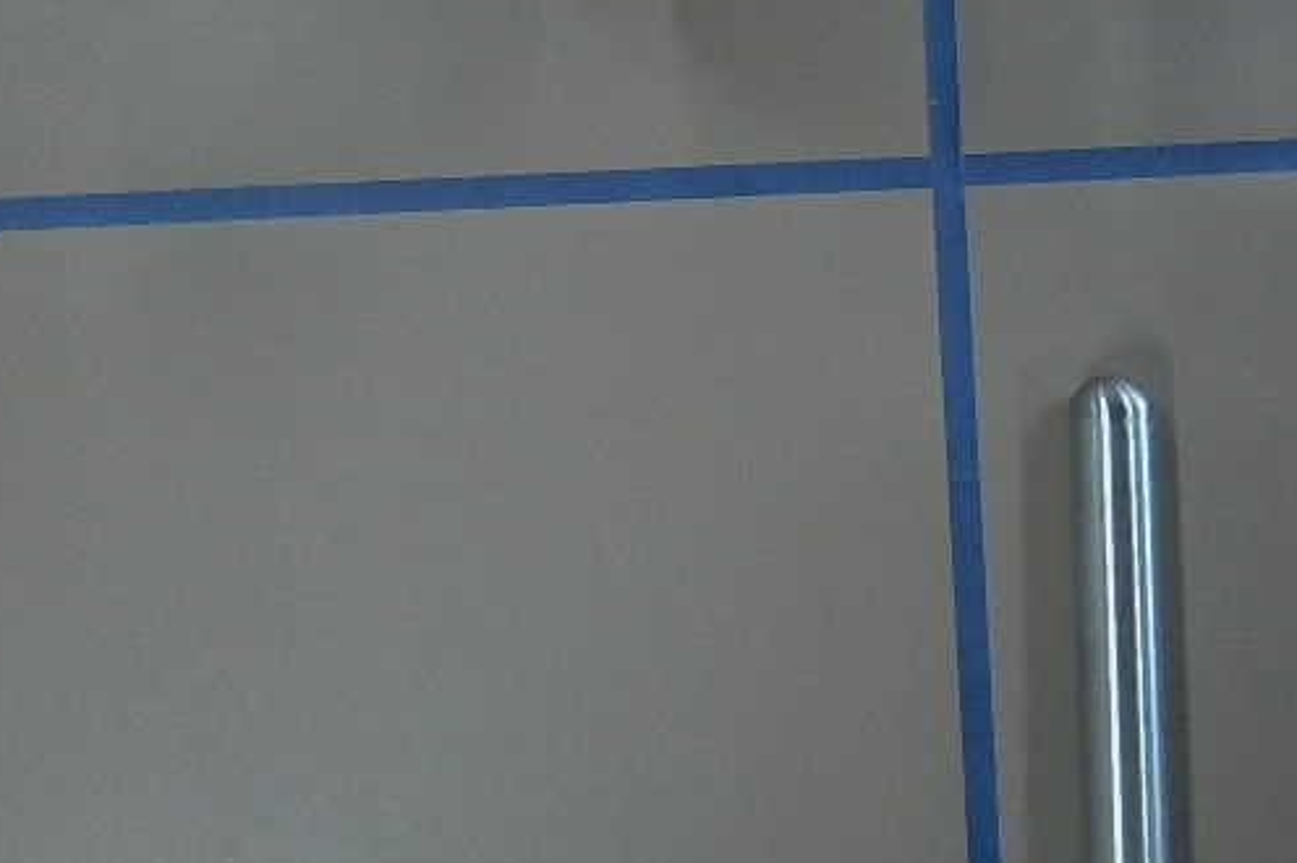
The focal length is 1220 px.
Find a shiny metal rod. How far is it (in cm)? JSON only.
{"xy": [1120, 487], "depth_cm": 36.6}
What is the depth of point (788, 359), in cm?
36.8
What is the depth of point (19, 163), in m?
0.363
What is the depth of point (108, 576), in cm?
36.3
